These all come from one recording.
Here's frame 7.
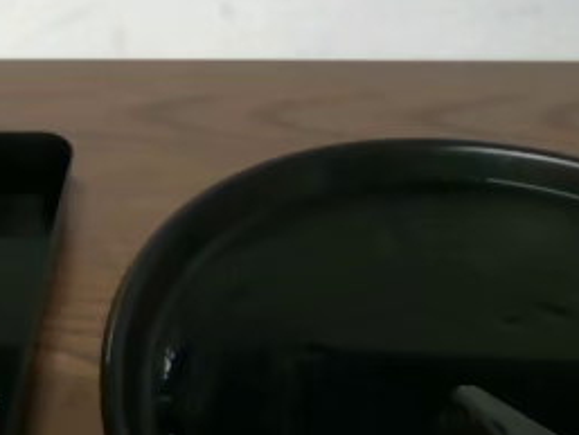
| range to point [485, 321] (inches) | 14.6 |
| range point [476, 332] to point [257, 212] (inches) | 5.0 |
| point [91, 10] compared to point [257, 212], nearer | point [257, 212] |
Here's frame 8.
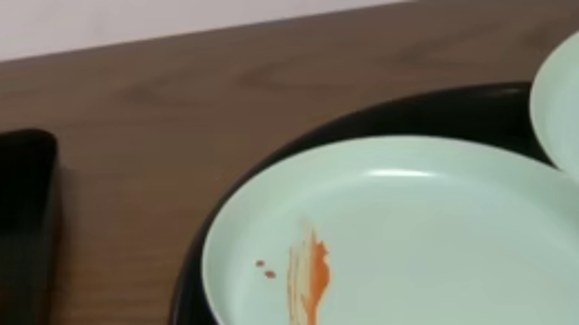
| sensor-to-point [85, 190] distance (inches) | 16.6 |
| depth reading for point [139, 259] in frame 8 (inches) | 14.5 |
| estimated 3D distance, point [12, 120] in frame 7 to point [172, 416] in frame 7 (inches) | 11.2 |
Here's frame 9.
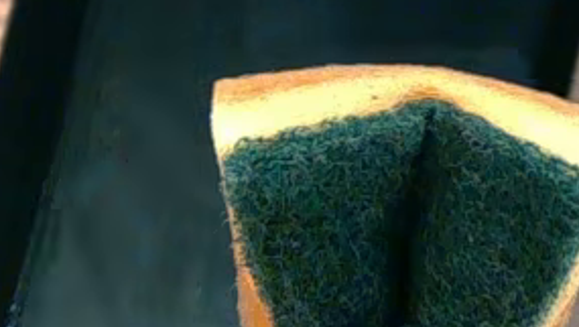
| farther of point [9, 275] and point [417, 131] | point [9, 275] |
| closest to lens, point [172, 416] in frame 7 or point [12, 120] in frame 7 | point [172, 416] in frame 7 |
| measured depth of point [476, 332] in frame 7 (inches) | 14.2 |
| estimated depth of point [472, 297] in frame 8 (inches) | 13.0 |
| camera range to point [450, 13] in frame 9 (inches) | 10.0 |
